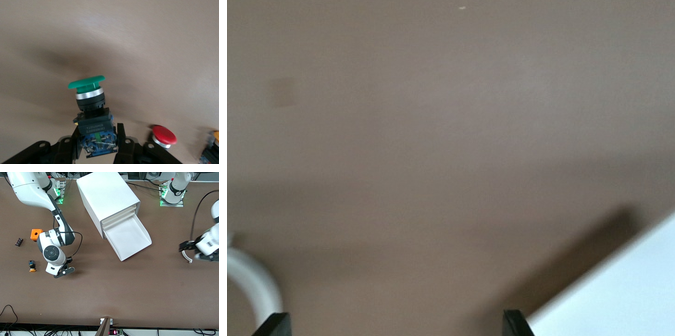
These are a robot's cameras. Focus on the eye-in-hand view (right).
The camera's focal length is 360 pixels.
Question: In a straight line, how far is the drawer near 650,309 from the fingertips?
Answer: 17 in

